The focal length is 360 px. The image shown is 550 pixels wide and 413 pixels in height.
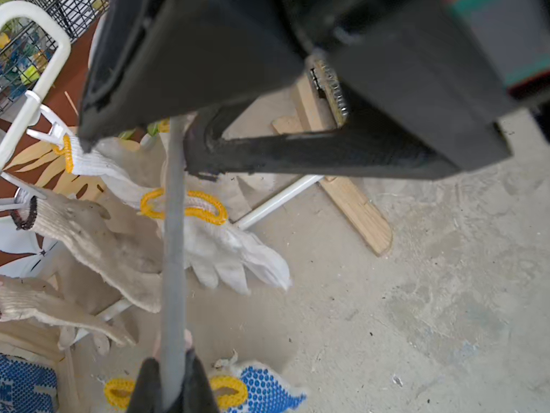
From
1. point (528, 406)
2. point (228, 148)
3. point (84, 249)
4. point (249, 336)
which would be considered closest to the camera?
point (228, 148)

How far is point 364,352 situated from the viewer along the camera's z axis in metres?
0.41

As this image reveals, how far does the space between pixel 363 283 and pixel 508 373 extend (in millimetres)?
126

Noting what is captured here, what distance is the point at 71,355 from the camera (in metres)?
0.47

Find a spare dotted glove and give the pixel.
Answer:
(266,403)

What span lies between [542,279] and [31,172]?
2.032ft

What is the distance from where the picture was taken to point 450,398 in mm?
388

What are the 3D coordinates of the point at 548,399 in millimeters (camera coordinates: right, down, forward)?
(210, 144, 380)

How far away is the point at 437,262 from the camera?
440mm

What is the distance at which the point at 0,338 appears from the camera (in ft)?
1.15

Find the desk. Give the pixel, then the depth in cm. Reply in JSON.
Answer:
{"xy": [500, 305], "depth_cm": 41.4}

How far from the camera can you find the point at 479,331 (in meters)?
0.41

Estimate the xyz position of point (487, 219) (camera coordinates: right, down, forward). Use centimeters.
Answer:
(20.7, 0.9, 45.0)

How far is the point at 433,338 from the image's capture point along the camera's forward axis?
0.41 m

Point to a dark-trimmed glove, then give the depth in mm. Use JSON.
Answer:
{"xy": [52, 305], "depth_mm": 334}

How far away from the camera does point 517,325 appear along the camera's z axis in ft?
1.33

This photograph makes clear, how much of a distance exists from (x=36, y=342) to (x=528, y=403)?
495mm

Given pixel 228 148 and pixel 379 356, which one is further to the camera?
pixel 379 356

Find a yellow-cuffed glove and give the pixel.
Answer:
[103,162]

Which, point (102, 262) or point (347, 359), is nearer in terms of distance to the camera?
point (102, 262)

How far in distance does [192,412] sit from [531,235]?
441 mm

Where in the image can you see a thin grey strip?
(173,259)
